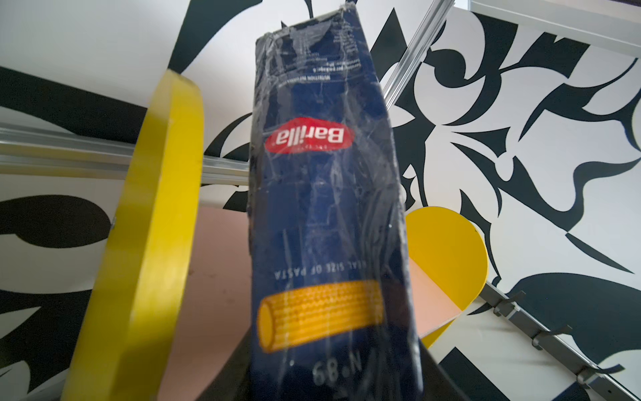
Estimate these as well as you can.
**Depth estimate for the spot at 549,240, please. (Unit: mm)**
459 millimetres or so.

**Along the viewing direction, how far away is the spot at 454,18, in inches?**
That's 21.9 inches.

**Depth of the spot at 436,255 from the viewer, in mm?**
Roughly 476 millimetres.

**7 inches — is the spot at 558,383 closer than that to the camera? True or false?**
false

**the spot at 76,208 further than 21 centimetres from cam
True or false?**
true

